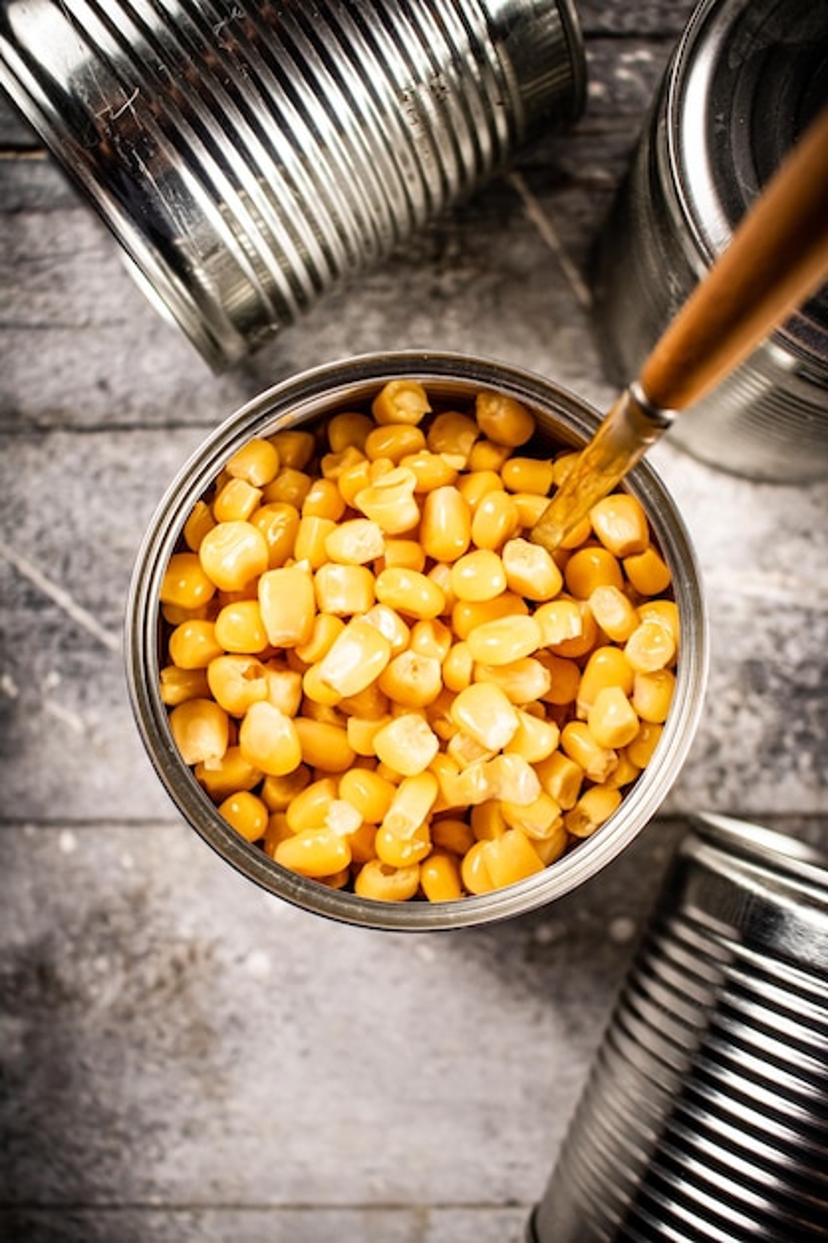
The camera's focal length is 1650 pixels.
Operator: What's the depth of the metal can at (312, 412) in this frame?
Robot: 8.8 inches
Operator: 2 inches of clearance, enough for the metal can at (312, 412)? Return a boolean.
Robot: False
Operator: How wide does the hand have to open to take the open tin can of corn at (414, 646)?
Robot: 3.0 inches
